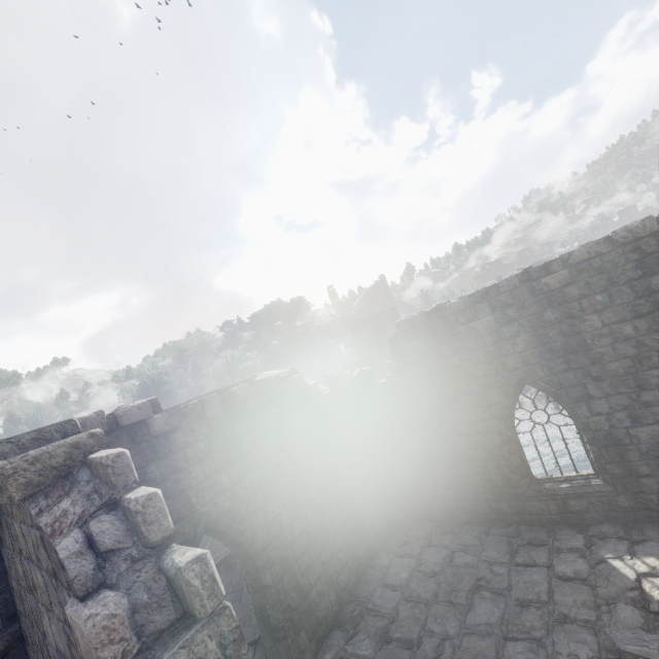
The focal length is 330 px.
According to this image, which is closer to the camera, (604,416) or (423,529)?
(604,416)

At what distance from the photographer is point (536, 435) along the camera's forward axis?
25.9m

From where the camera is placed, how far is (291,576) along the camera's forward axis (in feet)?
26.3

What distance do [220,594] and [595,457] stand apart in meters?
9.94

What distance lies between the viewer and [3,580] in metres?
4.39

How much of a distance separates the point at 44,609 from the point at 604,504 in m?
11.4

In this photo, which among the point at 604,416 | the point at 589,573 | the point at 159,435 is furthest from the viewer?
the point at 604,416

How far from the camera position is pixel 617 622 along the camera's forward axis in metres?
6.22

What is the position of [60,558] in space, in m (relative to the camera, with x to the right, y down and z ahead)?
(-1.84, 1.56, 2.25)

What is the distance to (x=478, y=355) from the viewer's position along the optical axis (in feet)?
31.7

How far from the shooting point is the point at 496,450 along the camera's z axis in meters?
9.78

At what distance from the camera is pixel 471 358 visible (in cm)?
978

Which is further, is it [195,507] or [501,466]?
[501,466]

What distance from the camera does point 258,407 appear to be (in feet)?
29.1

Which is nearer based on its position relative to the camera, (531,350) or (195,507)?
(195,507)

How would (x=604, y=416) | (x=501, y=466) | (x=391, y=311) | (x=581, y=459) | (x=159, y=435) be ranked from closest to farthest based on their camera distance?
(x=159, y=435), (x=604, y=416), (x=501, y=466), (x=581, y=459), (x=391, y=311)

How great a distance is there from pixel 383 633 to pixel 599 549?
554 centimetres

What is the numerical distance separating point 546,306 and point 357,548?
8770 millimetres

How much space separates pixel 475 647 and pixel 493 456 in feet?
14.9

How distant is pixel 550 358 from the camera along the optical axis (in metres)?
8.67

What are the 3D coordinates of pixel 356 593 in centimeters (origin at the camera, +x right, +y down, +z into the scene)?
(76, 737, 920)

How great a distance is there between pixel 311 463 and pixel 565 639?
20.8 feet

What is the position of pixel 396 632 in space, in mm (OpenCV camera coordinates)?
(1563, 7028, 7637)
